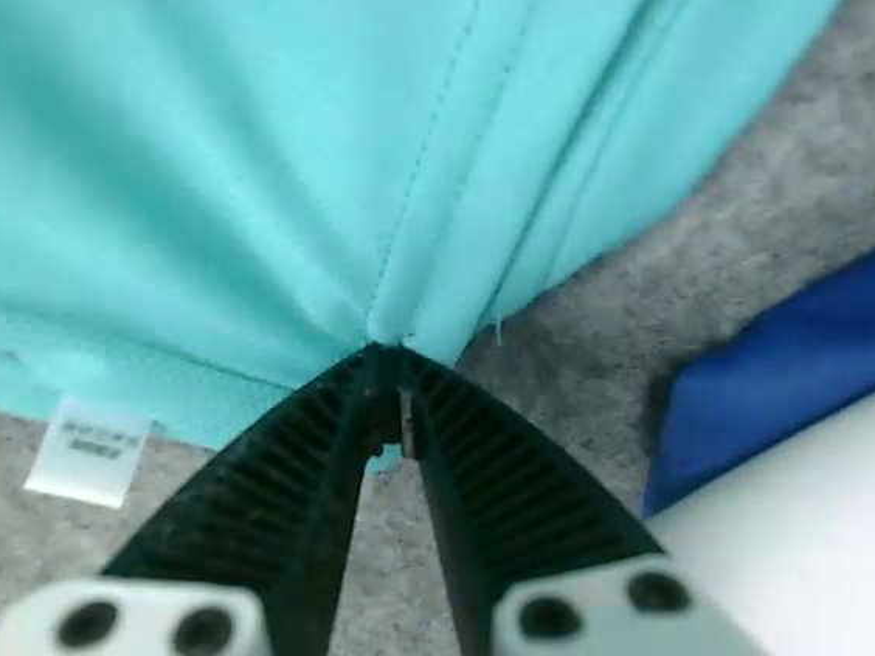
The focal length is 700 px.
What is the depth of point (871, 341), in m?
0.11
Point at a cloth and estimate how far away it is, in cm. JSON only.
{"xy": [345, 113], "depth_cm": 11.8}
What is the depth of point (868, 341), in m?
0.11
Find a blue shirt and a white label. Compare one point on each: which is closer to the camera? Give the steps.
Blue shirt: at (824, 362), depth ≈ 11.3 cm
White label: at (93, 450), depth ≈ 15.1 cm
Depths: 11.3 < 15.1
Closer: blue shirt
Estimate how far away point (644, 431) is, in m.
0.14
